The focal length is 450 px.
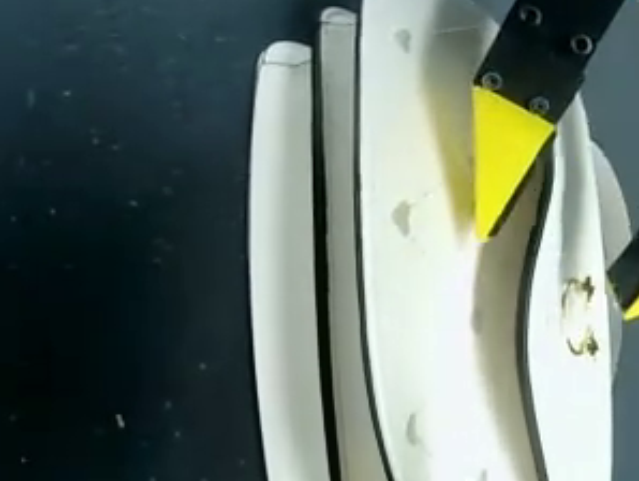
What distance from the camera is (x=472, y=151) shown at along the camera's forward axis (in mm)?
122

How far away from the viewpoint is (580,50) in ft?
0.276

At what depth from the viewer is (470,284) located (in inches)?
4.43

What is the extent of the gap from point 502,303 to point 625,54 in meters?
0.414

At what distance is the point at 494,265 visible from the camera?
0.119m

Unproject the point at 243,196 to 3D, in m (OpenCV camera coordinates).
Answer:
(-0.024, -0.014, 0.140)

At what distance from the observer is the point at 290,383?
131mm

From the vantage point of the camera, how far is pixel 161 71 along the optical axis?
13.4 cm

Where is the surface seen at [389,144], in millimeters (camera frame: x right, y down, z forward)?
(15, -23, 105)

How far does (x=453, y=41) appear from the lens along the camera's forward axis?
0.124 m

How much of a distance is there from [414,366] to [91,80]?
0.126 metres

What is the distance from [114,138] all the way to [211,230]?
42mm

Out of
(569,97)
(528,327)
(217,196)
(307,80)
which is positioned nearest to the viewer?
(569,97)

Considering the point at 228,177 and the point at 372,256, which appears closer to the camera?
the point at 372,256

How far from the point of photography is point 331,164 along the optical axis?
0.488ft

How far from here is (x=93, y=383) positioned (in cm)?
10.7

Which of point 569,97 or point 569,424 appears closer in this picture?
point 569,97

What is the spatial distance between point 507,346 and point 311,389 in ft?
0.197

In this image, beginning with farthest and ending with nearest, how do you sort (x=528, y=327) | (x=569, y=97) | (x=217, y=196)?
1. (x=217, y=196)
2. (x=528, y=327)
3. (x=569, y=97)

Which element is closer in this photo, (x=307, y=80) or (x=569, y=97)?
(x=569, y=97)

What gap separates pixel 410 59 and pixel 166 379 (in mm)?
106

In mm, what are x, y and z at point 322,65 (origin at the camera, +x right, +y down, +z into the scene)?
(-2, -65, 161)

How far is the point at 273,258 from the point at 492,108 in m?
0.076
